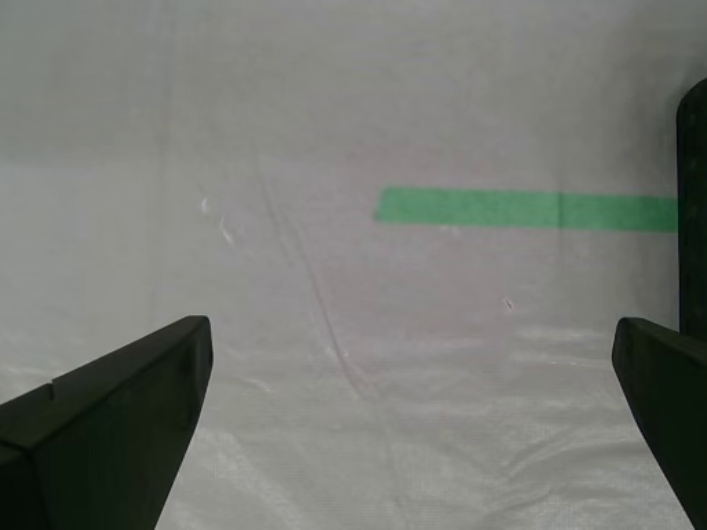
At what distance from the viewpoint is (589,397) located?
0.266 metres

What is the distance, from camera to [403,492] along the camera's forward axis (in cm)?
26.3

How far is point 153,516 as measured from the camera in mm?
86

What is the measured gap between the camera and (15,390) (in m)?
0.266

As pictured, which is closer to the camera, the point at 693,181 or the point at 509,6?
the point at 693,181

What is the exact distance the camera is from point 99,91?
0.278 metres

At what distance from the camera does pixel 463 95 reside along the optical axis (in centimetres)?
27.6

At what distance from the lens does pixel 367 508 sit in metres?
0.262

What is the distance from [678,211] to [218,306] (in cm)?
23.7

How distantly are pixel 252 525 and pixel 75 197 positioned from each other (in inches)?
7.27

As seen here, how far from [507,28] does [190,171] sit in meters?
0.181

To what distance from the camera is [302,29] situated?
0.918ft

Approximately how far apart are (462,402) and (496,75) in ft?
0.551

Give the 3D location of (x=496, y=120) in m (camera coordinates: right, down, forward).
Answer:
(0.074, -0.074, 0.275)

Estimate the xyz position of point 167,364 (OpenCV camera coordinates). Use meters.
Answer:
(-0.030, 0.016, 0.087)

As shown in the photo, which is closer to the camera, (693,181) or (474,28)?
(693,181)

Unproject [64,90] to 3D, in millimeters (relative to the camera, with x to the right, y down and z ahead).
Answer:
(-150, -91, 279)

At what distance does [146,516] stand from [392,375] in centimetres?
19.0

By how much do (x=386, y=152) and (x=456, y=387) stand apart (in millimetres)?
123

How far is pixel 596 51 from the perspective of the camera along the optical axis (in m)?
0.278
